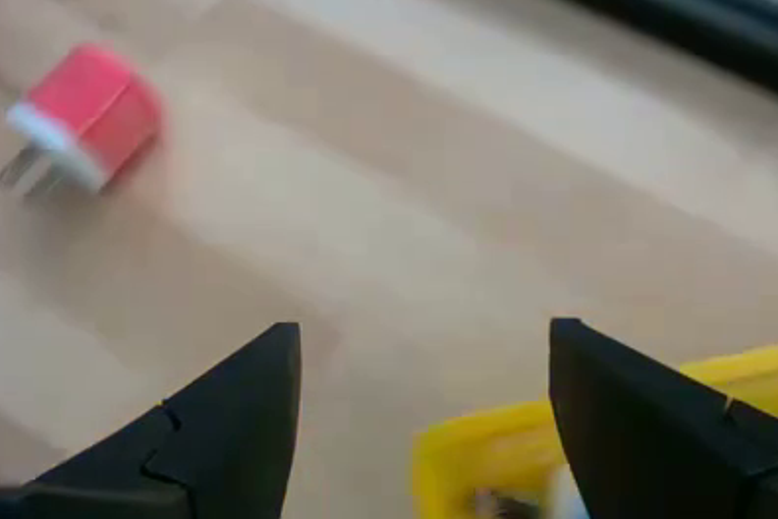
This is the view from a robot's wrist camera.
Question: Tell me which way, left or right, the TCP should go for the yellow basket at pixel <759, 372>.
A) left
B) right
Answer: B

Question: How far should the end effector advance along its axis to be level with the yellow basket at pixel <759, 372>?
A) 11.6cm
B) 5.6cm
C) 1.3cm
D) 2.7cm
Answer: C

